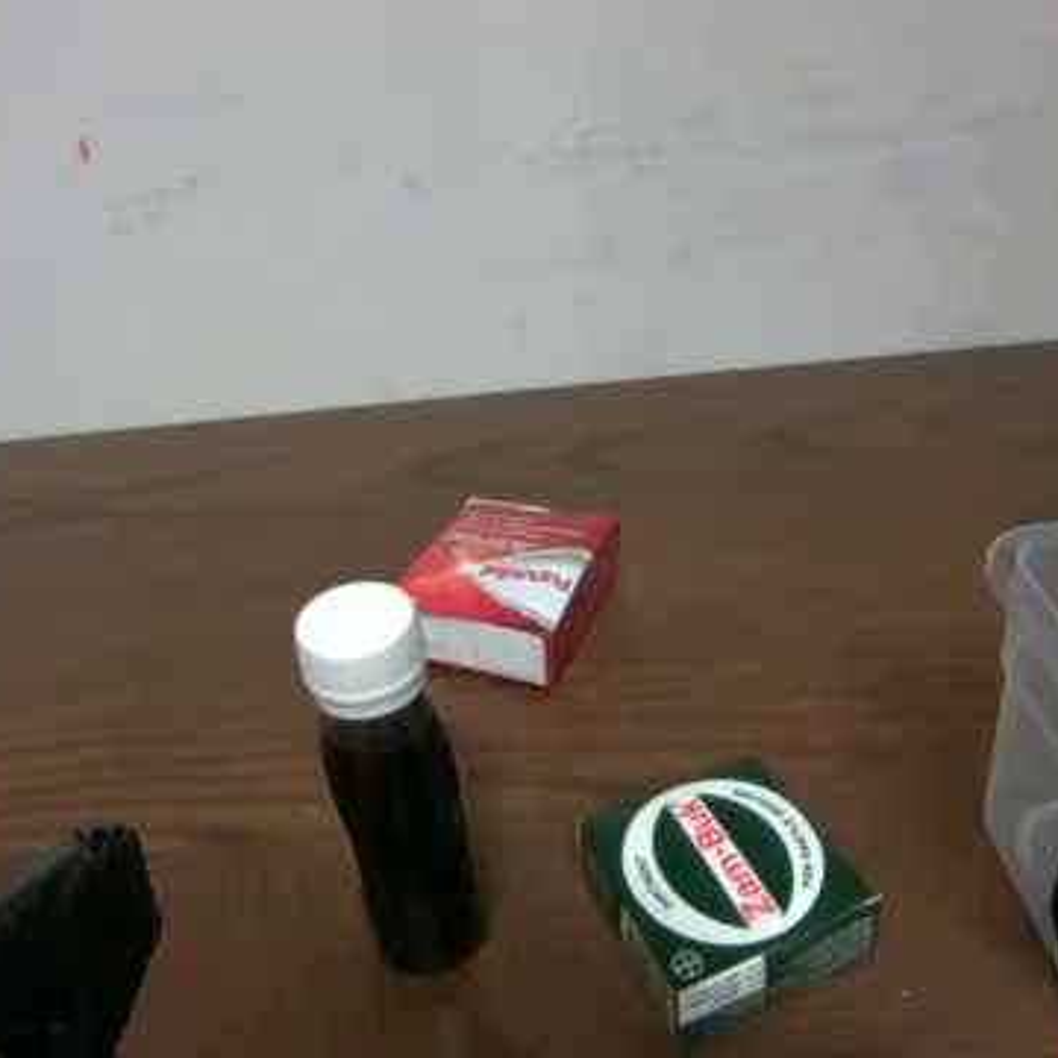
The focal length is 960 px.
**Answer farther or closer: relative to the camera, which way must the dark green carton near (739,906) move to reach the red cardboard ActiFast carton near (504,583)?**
farther

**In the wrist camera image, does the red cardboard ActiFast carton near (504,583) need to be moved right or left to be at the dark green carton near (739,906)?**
right

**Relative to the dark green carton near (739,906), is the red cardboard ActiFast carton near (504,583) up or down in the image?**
up

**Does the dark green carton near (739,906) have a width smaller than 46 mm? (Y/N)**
N

